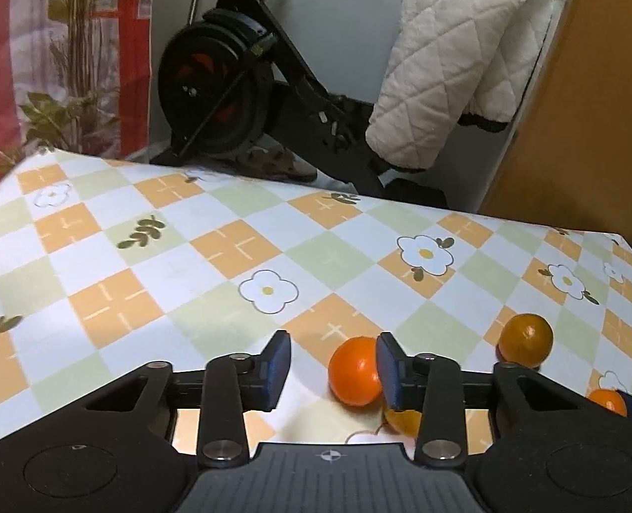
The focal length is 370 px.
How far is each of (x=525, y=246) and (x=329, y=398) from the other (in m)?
0.310

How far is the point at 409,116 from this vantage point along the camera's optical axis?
674 millimetres

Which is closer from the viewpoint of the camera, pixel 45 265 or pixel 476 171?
pixel 45 265

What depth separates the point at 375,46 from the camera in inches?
41.71

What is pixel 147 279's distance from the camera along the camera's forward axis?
0.260 metres

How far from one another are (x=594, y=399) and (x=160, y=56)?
1461mm

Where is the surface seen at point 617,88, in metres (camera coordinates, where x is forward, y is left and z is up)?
(0.387, -0.459, 0.257)

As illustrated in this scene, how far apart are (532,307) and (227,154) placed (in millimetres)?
1085

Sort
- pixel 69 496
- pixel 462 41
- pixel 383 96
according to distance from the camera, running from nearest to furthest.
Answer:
pixel 69 496 < pixel 462 41 < pixel 383 96

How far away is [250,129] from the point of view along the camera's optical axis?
109.5 centimetres

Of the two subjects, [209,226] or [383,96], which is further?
[383,96]

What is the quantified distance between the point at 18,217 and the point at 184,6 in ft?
4.056

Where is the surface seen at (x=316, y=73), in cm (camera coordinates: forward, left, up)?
(119.5, 0.5, 63.8)

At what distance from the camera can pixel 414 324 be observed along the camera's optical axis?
276mm

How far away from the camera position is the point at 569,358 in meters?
0.270

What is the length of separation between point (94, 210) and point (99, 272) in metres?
0.085

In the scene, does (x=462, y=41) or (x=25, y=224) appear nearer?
(x=25, y=224)

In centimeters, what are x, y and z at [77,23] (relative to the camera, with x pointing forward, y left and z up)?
(55.6, 51.7, 49.0)

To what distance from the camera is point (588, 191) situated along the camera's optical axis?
50.3cm

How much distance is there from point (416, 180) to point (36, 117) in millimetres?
1156

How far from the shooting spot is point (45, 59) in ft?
1.759

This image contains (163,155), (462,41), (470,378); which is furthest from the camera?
(163,155)

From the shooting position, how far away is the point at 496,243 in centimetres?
38.3
